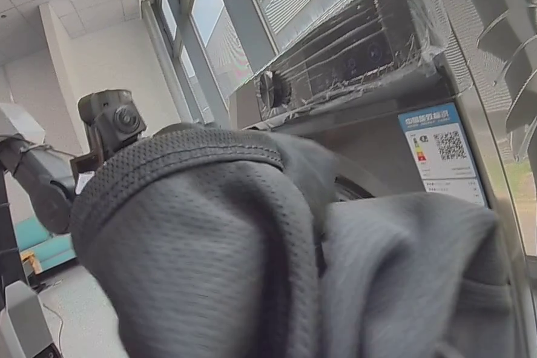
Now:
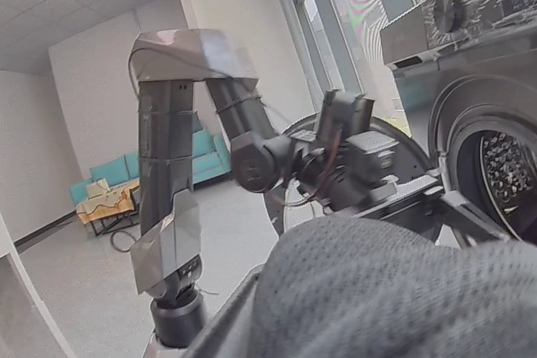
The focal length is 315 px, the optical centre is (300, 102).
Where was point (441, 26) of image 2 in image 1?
[266, 100]
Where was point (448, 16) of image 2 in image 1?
[269, 92]
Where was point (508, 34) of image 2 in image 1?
[317, 111]
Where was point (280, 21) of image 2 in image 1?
[156, 77]
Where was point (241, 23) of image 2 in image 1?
[116, 80]
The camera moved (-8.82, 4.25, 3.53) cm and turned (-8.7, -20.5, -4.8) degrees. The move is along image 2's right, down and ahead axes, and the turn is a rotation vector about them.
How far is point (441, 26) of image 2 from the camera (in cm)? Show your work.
Same point in image 1: (266, 100)
Lens distortion: too large to triangulate
Depth ≈ 46.5 cm
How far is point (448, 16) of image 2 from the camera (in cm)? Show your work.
Same point in image 1: (269, 92)
Lens distortion: too large to triangulate
Depth ≈ 44.0 cm
